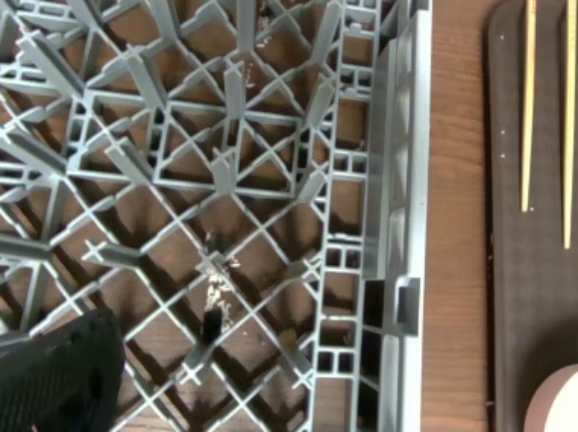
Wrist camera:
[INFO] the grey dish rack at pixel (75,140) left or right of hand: left
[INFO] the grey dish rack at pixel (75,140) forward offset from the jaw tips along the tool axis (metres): 0.223
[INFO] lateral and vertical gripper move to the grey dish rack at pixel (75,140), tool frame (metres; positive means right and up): -0.182, -0.055
